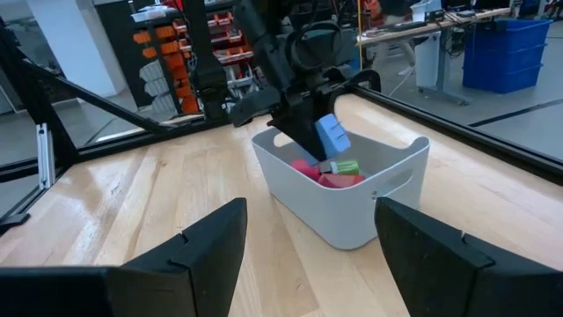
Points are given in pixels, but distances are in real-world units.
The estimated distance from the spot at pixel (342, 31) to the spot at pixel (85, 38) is 5.5 metres.
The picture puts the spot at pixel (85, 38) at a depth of 4.4 metres.
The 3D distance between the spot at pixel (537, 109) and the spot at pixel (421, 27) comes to 1.2 metres.
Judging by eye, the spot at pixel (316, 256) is 0.3 metres from the camera.
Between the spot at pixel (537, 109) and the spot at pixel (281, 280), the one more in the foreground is the spot at pixel (281, 280).
